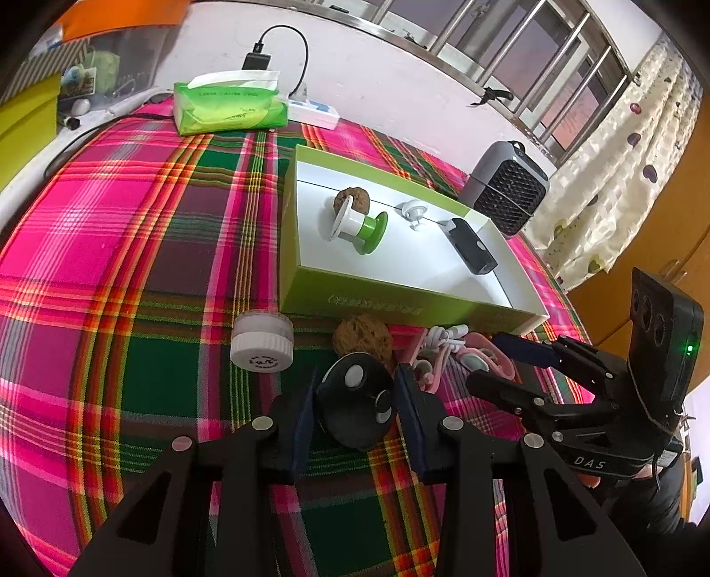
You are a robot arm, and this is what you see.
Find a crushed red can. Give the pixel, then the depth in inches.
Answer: I don't see the crushed red can anywhere in the frame.
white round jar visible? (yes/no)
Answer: yes
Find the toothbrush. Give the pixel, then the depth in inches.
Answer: This photo doesn't show any toothbrush.
